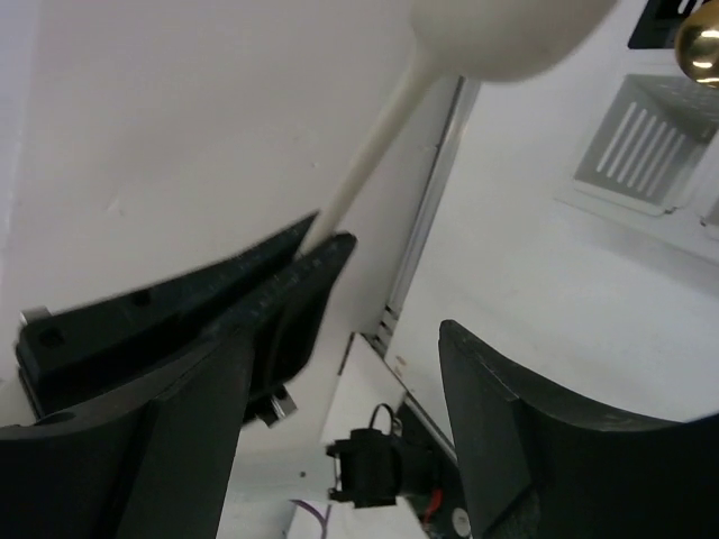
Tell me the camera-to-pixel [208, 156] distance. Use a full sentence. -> Pixel [208, 156] has a depth from the camera of 64.9 cm.
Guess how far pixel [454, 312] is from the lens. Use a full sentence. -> Pixel [454, 312] lies at roughly 60.1 cm from the camera.
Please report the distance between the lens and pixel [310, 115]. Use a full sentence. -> From the lens, pixel [310, 115] is about 68.6 cm away.
